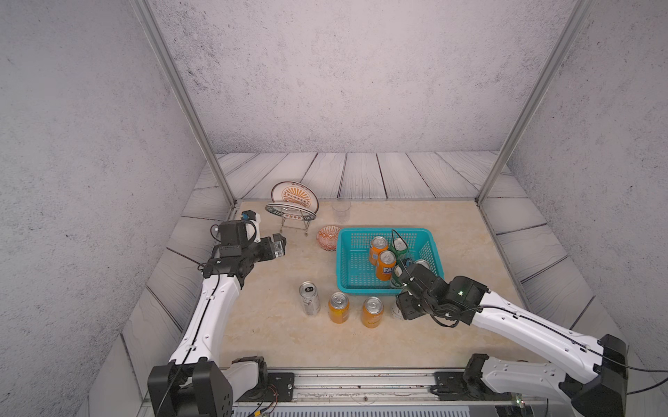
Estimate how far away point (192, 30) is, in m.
0.77
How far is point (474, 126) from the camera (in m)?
0.99
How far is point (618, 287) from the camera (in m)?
0.65
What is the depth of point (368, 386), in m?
0.76
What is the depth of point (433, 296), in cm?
55.6
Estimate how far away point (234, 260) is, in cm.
57.2
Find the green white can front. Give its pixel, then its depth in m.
(395, 281), 0.866 m
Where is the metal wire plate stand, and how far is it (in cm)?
(299, 219), 110.9 cm
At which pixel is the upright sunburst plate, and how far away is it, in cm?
(291, 192), 105.5 cm
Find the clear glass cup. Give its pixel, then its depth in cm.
(341, 213), 115.5 cm
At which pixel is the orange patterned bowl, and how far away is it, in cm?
(326, 236), 107.7 cm
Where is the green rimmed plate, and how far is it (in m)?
(285, 210), 1.026 m
